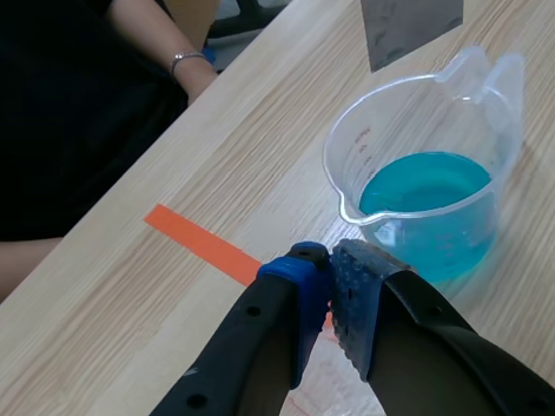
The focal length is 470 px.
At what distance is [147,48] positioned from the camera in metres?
0.731

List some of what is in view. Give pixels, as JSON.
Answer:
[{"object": "blue cup", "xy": [428, 203]}]

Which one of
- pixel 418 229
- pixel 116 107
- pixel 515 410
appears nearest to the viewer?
pixel 515 410

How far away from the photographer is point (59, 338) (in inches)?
13.64

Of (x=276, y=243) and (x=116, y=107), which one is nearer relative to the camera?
(x=276, y=243)

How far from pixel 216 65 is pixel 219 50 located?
9.2 cm

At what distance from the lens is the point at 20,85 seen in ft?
1.753

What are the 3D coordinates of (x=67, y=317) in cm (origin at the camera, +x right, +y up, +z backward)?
(-16.2, -8.5, -35.6)

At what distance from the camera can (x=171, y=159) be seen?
0.429m

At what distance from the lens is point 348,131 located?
26.2 cm

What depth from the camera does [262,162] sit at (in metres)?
0.386

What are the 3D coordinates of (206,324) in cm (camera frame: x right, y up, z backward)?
(-4.7, -7.9, -30.8)

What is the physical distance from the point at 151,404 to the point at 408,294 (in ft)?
0.807

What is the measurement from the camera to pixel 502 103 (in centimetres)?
22.2

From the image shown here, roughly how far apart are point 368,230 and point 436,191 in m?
0.074

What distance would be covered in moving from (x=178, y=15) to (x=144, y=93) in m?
0.641

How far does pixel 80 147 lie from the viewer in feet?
1.876

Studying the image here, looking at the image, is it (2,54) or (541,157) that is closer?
(541,157)
